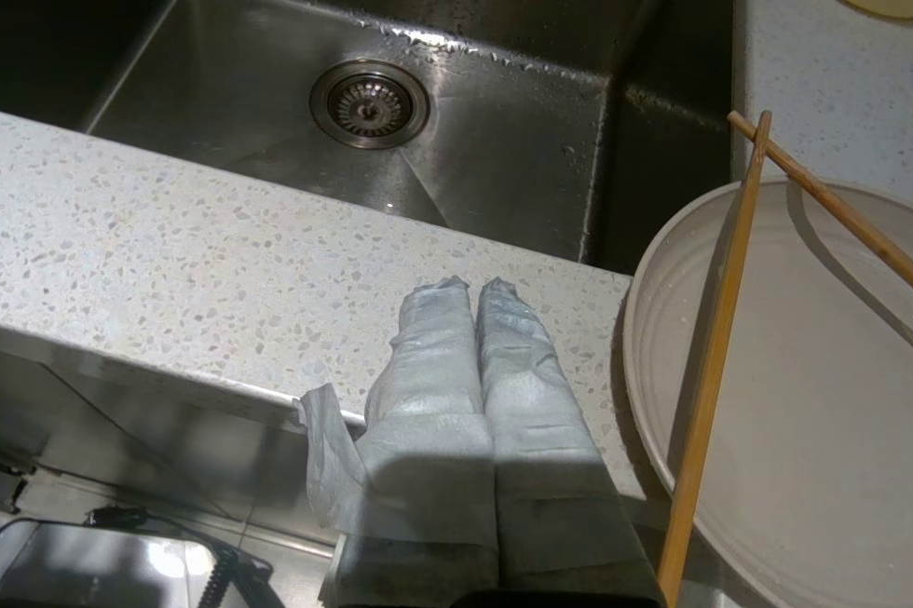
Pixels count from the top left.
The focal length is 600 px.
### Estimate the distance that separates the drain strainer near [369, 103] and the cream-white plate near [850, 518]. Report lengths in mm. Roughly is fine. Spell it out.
Five hundred twenty millimetres.

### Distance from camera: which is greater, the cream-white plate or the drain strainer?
The drain strainer.

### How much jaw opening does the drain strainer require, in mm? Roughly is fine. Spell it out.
One hundred fifteen millimetres.

